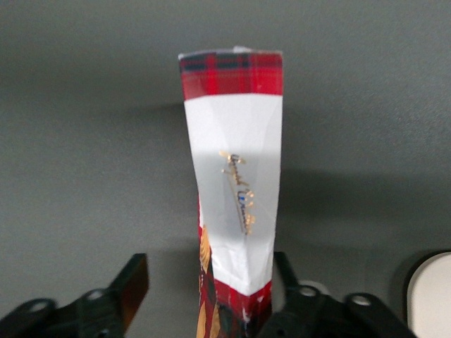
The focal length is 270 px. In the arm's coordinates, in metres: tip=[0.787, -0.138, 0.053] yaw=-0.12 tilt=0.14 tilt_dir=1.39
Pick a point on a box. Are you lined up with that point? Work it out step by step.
Box: at (236, 176)
Going straight down, the gripper lands at: (207, 260)
Error right in the image ≈ 0.015 m
Error up in the image ≈ 0.052 m
Image right, in the arm's axes = (cos(yaw), sin(yaw)) = (cos(-0.12), sin(-0.12)) = (0.993, -0.120)
Image up, in the arm's axes = (-sin(yaw), cos(yaw)) = (0.120, 0.993)
Move = error right × image right + error up × image up = 0.015 × (0.993, -0.120) + 0.052 × (0.120, 0.993) = (0.021, 0.050) m
Goal = tip + move = (0.787, -0.138) + (0.021, 0.050) = (0.808, -0.088) m
Length of the move = √(0.021² + 0.050²) = 0.054 m
Lined up (within 0.02 m)? 0.054 ≥ 0.02, so no
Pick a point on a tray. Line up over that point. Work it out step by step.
Tray: at (431, 296)
Going straight down, the gripper lands at: (207, 260)
Error right in the image ≈ 0.168 m
Error up in the image ≈ -0.044 m
Image right, in the arm's axes = (cos(yaw), sin(yaw)) = (cos(-0.12), sin(-0.12)) = (0.993, -0.120)
Image up, in the arm's axes = (-sin(yaw), cos(yaw)) = (0.120, 0.993)
Move = error right × image right + error up × image up = 0.168 × (0.993, -0.120) + (-0.044) × (0.120, 0.993) = (0.162, -0.064) m
Goal = tip + move = (0.787, -0.138) + (0.162, -0.064) = (0.949, -0.202) m
Length of the move = √(0.162² + (-0.064)²) = 0.174 m
Lined up already (within 0.02 m)? 0.174 ≥ 0.02, so no
